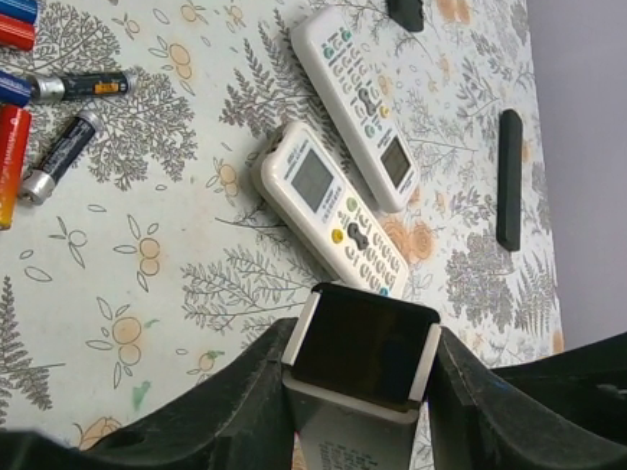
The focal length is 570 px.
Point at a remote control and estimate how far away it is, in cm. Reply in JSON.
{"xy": [343, 80], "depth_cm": 33.8}
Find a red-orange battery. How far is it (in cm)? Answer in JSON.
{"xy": [13, 120], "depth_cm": 19.4}
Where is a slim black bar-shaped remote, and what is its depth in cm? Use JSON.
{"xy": [510, 123], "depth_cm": 60.3}
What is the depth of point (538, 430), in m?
0.079
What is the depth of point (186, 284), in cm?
25.7
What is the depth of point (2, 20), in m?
0.195
